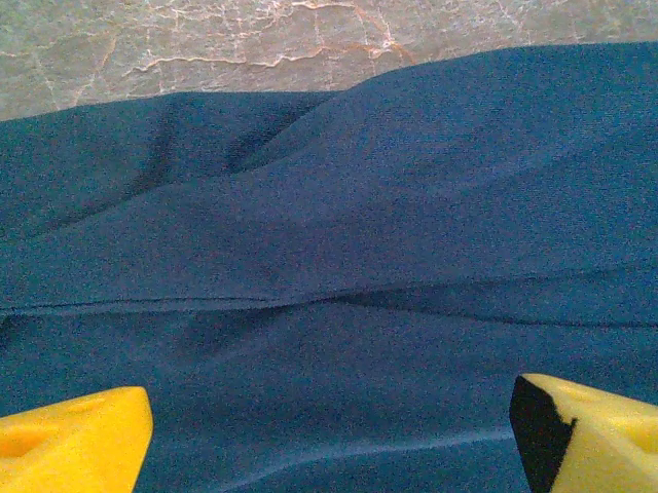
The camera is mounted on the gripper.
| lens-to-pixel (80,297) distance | 0.122 m. |
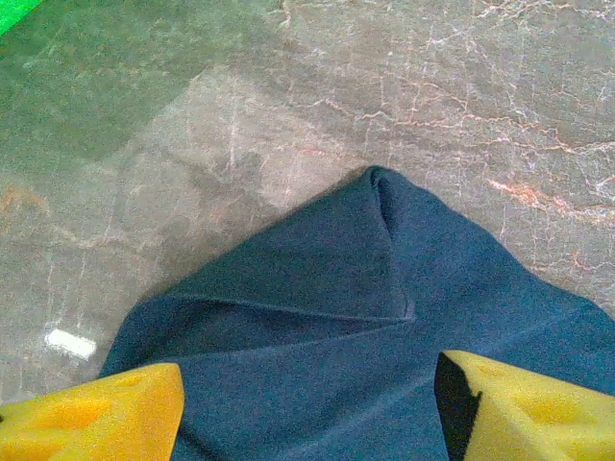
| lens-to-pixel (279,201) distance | 0.174 m. |
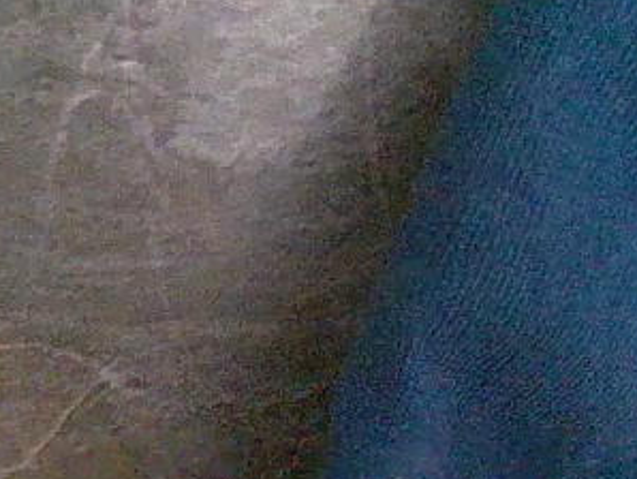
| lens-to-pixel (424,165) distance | 0.078 m. |
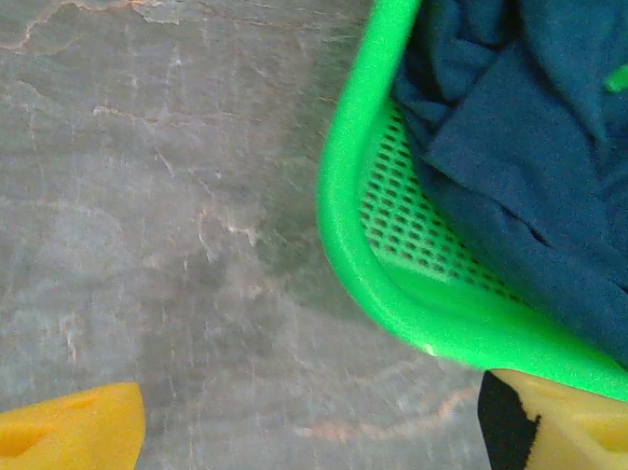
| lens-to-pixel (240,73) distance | 0.250 m. |
